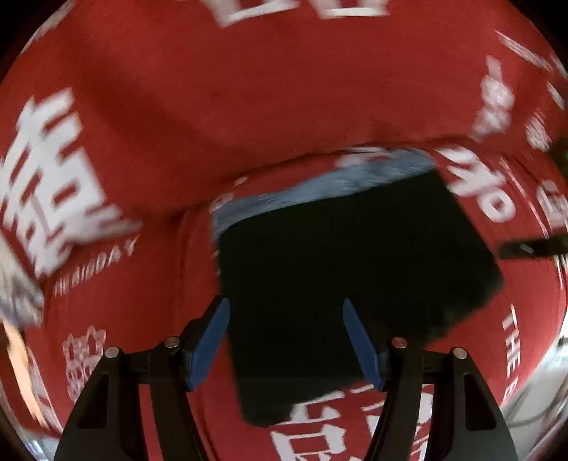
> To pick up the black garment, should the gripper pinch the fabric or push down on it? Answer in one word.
Pinch
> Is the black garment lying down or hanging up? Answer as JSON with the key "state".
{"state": "lying down"}
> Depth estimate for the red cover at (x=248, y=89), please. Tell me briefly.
The red cover at (x=248, y=89) sits about 8.0 in away.
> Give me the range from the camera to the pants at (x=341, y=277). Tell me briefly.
The depth is 9.0 in.
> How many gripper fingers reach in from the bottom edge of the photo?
Two fingers
